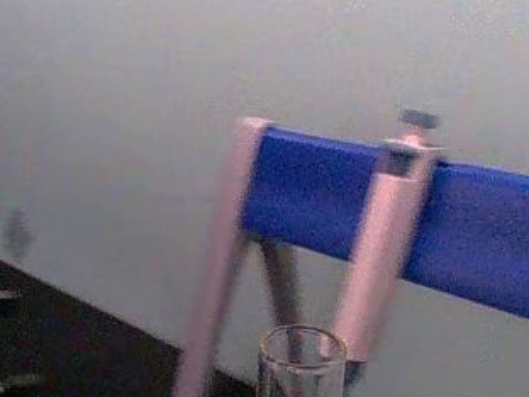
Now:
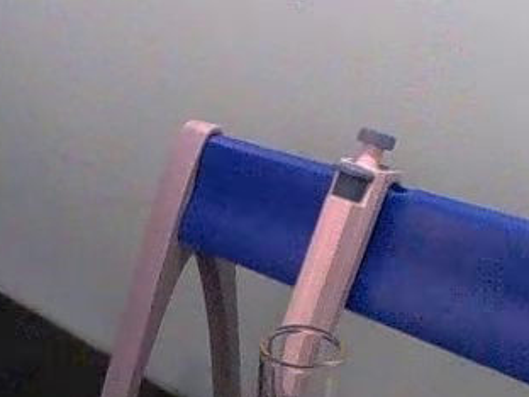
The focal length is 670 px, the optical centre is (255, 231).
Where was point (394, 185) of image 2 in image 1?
[438, 161]
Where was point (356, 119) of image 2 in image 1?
[399, 102]
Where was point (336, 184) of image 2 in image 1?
[383, 163]
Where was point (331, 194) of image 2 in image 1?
[379, 172]
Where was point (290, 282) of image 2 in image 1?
[346, 258]
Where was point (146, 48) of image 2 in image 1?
[196, 53]
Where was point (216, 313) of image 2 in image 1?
[279, 296]
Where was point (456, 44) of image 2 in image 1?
[492, 25]
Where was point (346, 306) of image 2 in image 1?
[401, 276]
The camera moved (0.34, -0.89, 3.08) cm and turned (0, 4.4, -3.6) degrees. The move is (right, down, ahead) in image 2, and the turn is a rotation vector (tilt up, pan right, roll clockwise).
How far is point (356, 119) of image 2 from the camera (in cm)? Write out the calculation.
In image 1: (399, 102)
Lens distortion: small
With the camera's turn undone = (399, 102) rotated by (0, -4.4, 3.6) degrees = (354, 111)
Parallax in y = 111 - 119 = -8 px, too small to triangulate
Depth by eye ~ 46.7 cm
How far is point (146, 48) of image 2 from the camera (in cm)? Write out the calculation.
In image 1: (196, 53)
Lens distortion: small
With the camera's turn undone = (196, 53) rotated by (0, -4.4, 3.6) degrees = (155, 46)
Parallax in x = 155 - 146 = 9 px, too small to triangulate
Depth by eye ~ 57.9 cm
